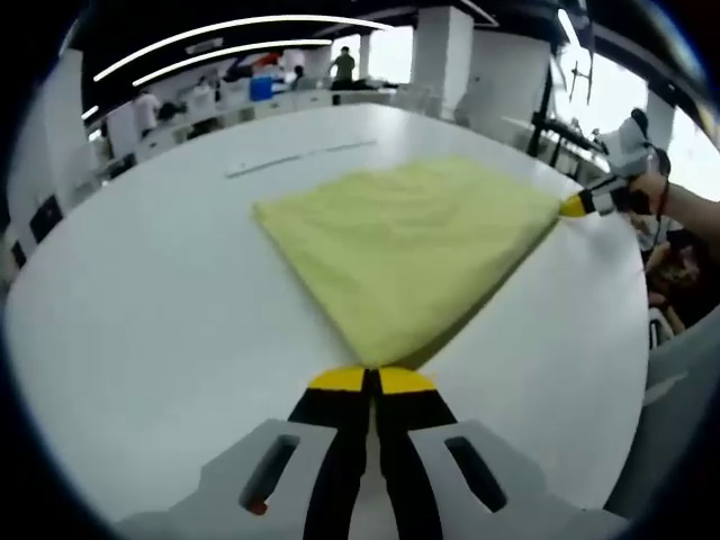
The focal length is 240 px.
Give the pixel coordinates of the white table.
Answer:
[158,326]

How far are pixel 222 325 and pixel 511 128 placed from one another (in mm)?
2267

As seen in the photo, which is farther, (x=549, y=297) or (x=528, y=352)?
(x=549, y=297)

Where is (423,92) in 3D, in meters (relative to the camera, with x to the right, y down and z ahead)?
(0.582, -1.849, 2.037)

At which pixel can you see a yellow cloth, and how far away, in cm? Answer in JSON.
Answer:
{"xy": [411, 253], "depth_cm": 17.8}

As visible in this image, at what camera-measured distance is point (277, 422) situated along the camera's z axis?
0.06 meters

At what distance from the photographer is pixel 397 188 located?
267mm

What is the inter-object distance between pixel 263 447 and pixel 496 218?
265mm

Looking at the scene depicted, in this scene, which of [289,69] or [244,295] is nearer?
[244,295]

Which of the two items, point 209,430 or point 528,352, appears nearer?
point 209,430

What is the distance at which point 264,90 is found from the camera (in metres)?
1.63

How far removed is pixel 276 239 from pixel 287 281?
2.03 inches

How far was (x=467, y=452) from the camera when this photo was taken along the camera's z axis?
0.165 feet

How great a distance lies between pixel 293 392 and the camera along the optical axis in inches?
4.29

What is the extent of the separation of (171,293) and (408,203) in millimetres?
241

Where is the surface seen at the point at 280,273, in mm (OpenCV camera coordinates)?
(-66, 7, 169)

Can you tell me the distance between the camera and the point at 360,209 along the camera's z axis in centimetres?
22.8

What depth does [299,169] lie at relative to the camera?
1.038ft

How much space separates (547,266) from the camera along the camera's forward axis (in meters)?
0.19
